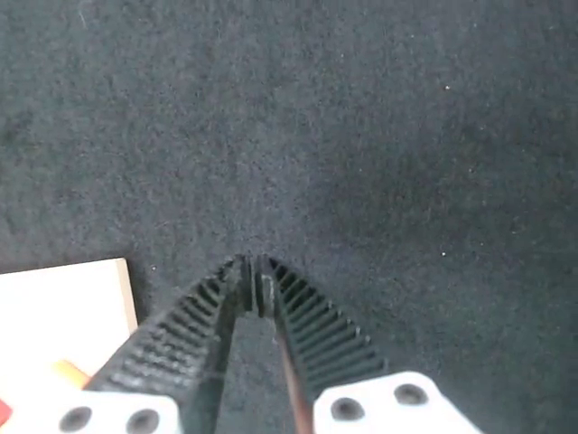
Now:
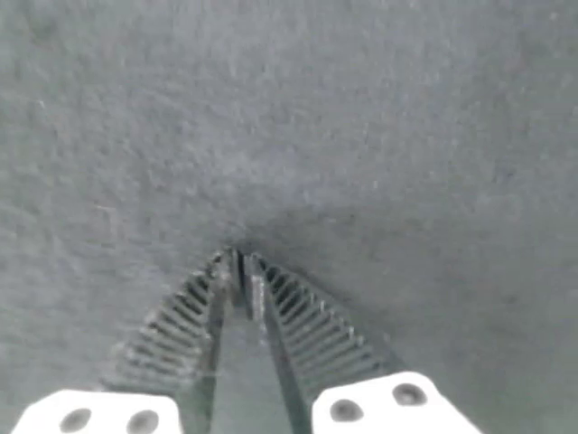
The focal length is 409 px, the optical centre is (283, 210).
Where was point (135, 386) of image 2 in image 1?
moved
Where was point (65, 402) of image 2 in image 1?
on the gripper
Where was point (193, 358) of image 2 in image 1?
moved
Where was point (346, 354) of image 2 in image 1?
moved
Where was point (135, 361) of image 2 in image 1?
moved
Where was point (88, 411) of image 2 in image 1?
on the gripper
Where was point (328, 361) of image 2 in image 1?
moved
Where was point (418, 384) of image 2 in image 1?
on the gripper
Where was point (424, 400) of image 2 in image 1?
on the gripper
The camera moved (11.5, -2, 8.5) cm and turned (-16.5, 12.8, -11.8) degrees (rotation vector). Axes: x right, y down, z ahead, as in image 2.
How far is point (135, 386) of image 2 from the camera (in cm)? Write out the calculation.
Match in image 1: it moved, so can't triangulate
Estimated depth ≈ 8.2 cm
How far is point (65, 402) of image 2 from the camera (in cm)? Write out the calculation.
Match in image 1: it moves with the camera, so can't triangulate
Estimated depth ≈ 7.3 cm
